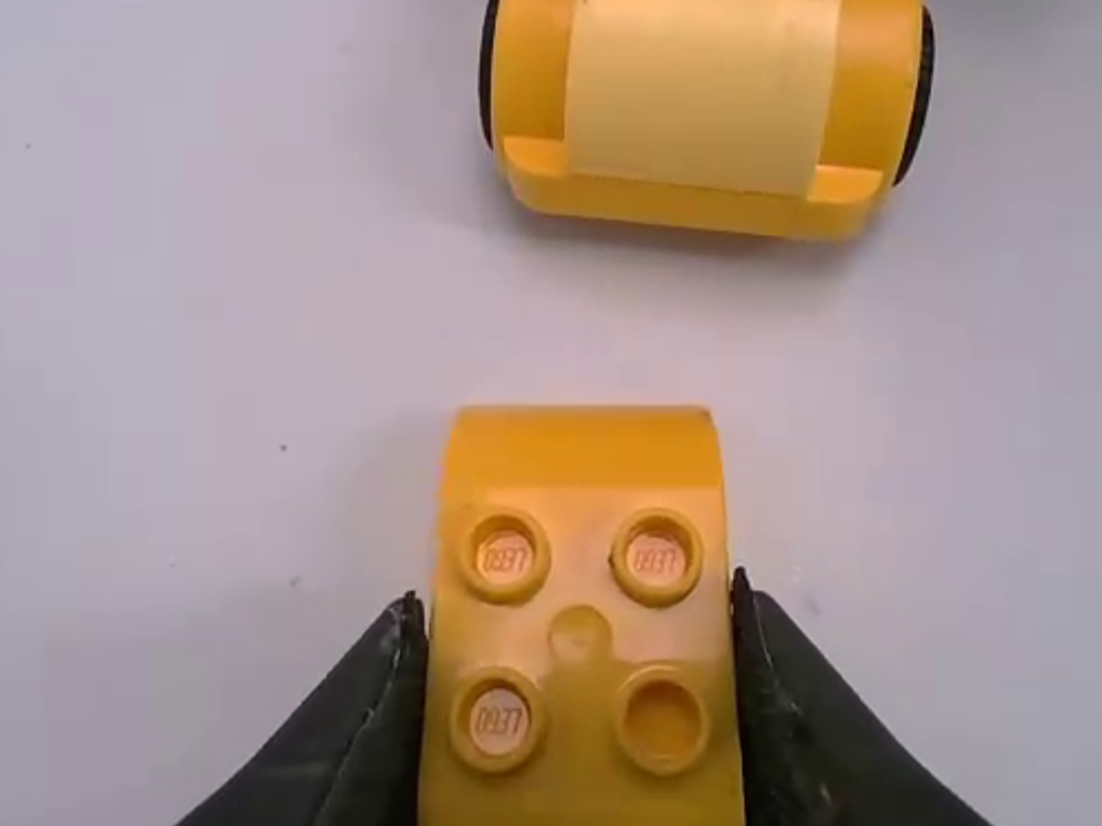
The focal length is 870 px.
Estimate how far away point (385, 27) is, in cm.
15.9
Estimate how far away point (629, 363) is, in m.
0.127
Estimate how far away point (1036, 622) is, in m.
0.108
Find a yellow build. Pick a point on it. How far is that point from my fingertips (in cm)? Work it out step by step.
Where the fingertips would meet: at (563, 647), depth ≈ 9.5 cm
Yellow build: at (709, 45), depth ≈ 10.6 cm
Forward = object depth - fingertip depth = 10.6 - 9.5 = 1.1 cm
Right of the fingertips ≈ 1.8 cm
Down from the fingertips ≈ -6.9 cm
Total distance = √(forward² + right² + down²) = √(1.1² + 1.8² + (-6.9)²) = 7.2 cm
